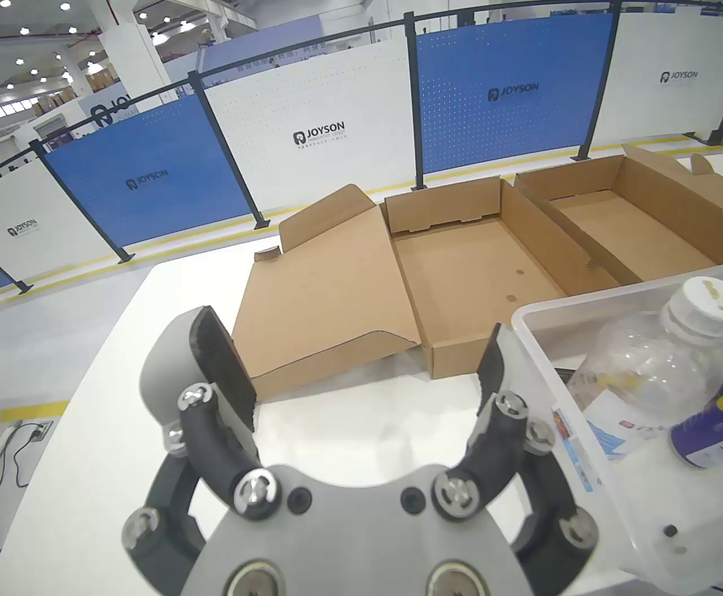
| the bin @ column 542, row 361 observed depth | 0.190 metres |
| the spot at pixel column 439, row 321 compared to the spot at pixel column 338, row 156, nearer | The spot at pixel column 439, row 321 |
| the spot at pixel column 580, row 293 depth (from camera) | 0.319 metres |
